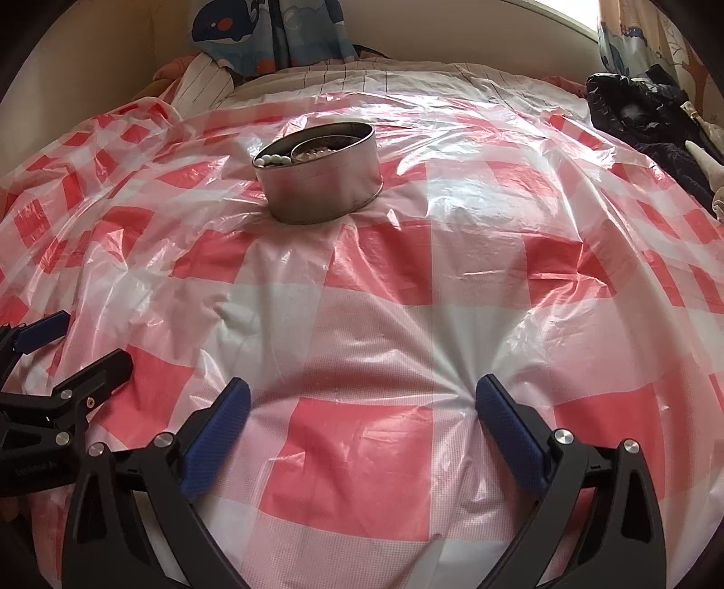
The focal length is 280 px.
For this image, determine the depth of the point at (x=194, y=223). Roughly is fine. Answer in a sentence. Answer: The scene depth at the point at (x=194, y=223) is 0.19m.
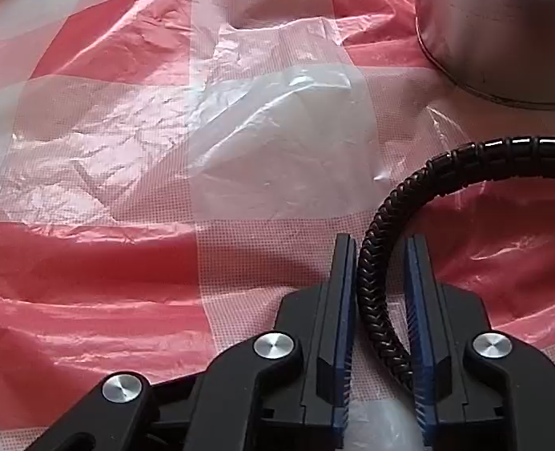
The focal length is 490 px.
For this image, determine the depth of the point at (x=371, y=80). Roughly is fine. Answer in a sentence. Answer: The scene depth at the point at (x=371, y=80) is 0.15m.
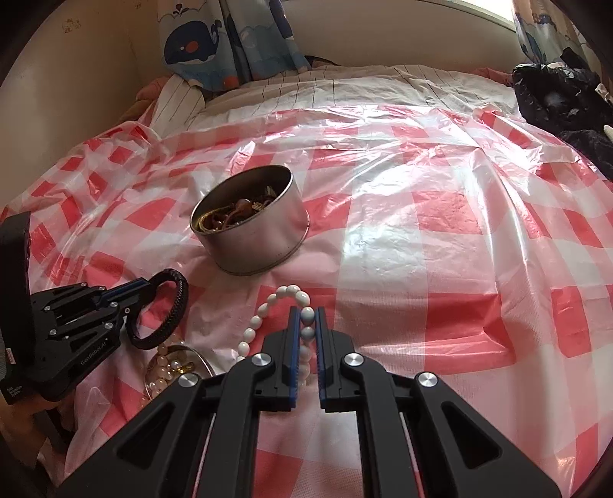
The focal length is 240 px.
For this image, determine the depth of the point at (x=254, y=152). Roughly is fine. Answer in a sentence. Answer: The scene depth at the point at (x=254, y=152) is 0.32m.
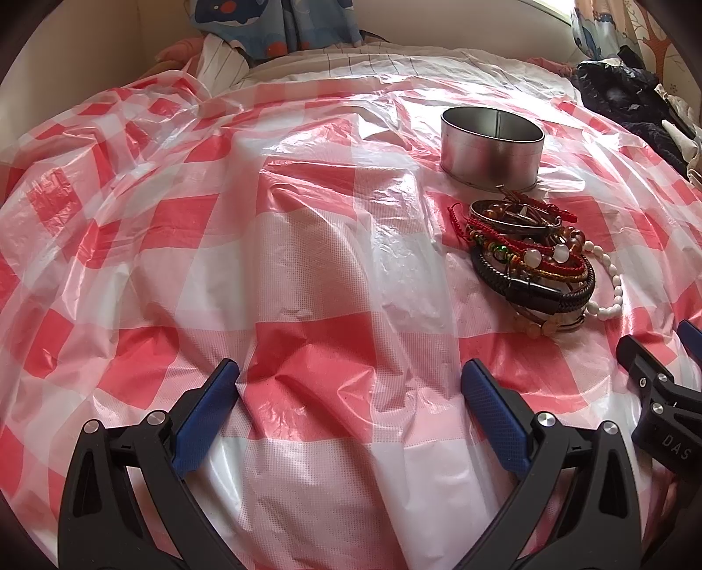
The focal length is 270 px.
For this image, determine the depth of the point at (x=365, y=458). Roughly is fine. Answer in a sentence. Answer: The scene depth at the point at (x=365, y=458) is 0.08m.
